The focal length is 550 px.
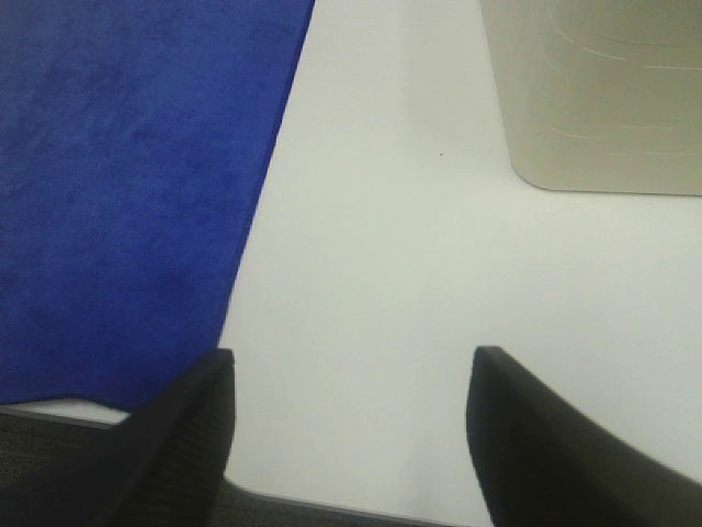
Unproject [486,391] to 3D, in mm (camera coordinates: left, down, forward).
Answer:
(-27, 29, 108)

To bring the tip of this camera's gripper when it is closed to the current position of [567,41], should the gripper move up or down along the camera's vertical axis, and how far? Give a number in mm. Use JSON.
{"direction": "up", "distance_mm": 142}

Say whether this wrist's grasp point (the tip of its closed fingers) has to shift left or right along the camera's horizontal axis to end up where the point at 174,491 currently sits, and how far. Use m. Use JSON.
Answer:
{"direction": "left", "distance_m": 0.027}

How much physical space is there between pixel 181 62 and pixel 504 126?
291 mm

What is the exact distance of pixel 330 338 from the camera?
35.1 centimetres

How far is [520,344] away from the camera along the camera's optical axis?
0.348 metres

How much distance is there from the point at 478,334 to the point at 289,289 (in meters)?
0.128

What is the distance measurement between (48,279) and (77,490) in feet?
1.165

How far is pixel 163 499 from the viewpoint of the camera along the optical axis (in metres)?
0.078

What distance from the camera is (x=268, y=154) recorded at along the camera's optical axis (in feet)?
1.438

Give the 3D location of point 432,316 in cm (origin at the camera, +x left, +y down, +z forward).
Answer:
(-5.3, 4.7, 35.9)

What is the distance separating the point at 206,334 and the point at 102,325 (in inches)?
2.70

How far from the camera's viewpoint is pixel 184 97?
47.5 cm

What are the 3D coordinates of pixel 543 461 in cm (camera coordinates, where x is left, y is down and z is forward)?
(-2.9, 3.2, 8.3)

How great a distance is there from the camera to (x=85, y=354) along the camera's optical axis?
347 mm

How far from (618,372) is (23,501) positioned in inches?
13.46

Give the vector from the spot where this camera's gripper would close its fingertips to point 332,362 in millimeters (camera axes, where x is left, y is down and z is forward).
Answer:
(12, 42, 222)

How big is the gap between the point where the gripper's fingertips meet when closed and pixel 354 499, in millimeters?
209

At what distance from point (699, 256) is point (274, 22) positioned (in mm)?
412

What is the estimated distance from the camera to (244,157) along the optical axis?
0.436 meters

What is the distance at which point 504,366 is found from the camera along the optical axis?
0.106m

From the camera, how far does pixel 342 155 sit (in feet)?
1.436

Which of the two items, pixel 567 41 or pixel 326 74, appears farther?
pixel 326 74
